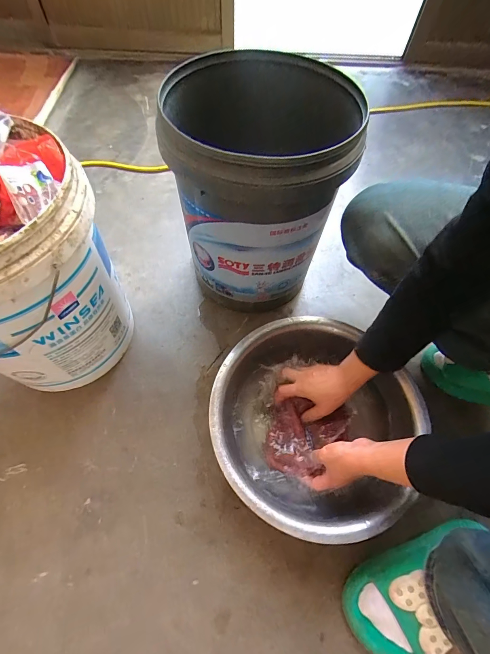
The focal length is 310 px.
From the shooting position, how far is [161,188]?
93.6 cm

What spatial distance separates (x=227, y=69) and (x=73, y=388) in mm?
636

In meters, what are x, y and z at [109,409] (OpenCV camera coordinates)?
(-0.256, 0.156, 0.590)

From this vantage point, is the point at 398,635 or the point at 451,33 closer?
the point at 398,635

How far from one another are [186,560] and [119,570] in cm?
10.1

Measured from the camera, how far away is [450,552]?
38.6cm

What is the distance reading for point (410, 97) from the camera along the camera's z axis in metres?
1.331

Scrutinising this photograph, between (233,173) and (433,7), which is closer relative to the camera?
(233,173)

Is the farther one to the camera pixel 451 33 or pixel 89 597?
pixel 451 33

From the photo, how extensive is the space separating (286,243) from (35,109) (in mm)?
1347

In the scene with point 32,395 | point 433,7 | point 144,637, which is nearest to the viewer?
point 144,637

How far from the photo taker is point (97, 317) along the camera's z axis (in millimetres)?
513

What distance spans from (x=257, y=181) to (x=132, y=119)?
3.290 ft

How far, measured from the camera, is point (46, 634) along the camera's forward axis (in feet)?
1.436

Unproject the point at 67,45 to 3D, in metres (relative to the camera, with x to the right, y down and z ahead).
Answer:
(-0.710, -1.124, 1.250)

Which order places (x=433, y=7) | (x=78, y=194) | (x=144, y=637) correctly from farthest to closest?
(x=433, y=7), (x=144, y=637), (x=78, y=194)

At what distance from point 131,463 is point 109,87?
1.390m

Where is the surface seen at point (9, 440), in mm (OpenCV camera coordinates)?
(-417, 200, 552)

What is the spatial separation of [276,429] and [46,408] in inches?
16.96

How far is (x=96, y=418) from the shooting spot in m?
0.582

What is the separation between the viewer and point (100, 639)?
0.437 meters

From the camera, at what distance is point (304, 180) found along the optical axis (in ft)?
1.338

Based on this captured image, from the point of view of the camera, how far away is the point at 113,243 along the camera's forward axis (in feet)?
2.642
